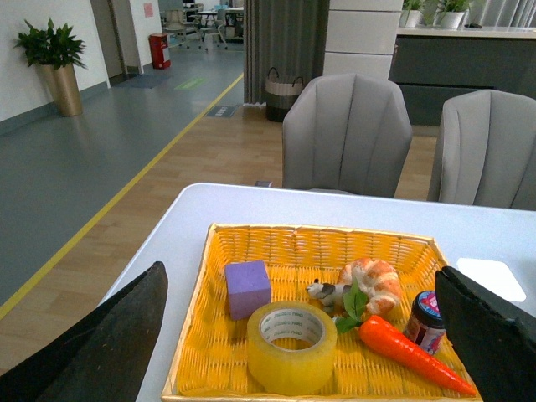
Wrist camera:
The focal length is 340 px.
Q: Ignoring left-right and up-down, how far ahead of the fingers along the approach axis is the tape? Answer in a sentence.
A: The approach depth from the fingertips to the tape is about 14.7 centimeters.
Q: In the gripper frame, how far must I translate up or down so I'm aligned with the tape? Answer in a sentence.
A: In the eye-in-hand camera, the up/down gap between the gripper's aim and the tape is 27.2 centimeters down.
